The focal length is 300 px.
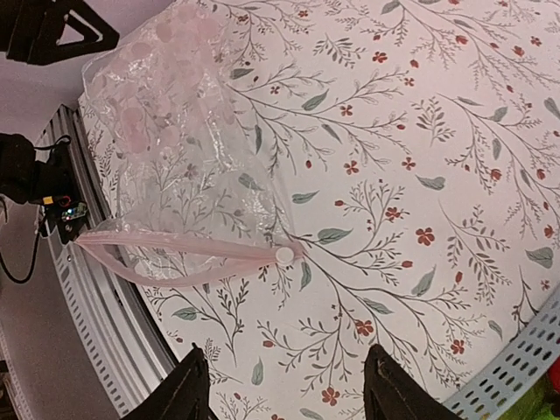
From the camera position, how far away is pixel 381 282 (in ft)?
0.80

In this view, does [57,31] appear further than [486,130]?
No

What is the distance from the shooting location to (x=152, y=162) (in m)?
0.35

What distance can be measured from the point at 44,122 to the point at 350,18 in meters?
0.63

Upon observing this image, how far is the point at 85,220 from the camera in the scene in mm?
379

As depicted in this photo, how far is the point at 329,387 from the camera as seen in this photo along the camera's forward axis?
23.6cm

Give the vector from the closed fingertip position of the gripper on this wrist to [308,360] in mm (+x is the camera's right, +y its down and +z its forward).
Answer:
(23, 86, 155)

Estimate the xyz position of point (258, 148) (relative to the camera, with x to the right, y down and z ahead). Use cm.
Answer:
(-2.4, -6.3, 30.9)

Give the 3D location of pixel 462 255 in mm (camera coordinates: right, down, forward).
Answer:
(158, 41, 225)

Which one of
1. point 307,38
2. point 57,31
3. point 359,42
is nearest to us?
point 57,31

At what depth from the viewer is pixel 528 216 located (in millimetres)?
209

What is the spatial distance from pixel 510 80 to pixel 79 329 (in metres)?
0.64

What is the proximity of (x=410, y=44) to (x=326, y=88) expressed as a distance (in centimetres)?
11.4

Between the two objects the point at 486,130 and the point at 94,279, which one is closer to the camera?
the point at 486,130

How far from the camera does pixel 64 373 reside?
1.118 ft

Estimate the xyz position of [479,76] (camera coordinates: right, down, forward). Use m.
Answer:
(0.211, -0.140, 0.248)

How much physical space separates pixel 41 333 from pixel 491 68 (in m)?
0.76

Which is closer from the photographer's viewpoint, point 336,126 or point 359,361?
point 359,361

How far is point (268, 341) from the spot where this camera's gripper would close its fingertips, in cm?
18.6

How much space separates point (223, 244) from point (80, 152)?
13.38 inches

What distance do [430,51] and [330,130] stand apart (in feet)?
0.50

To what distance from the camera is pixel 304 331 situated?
0.838 feet

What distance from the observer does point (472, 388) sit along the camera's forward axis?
18.4 centimetres

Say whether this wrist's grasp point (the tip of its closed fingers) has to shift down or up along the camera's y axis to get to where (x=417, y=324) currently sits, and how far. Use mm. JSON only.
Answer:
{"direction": "down", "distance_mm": 47}

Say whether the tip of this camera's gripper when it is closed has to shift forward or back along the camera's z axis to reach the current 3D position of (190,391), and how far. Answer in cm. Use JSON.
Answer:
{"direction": "back", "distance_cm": 2.0}

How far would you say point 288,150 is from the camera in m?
0.30

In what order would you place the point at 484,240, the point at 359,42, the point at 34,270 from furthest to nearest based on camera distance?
1. the point at 34,270
2. the point at 359,42
3. the point at 484,240
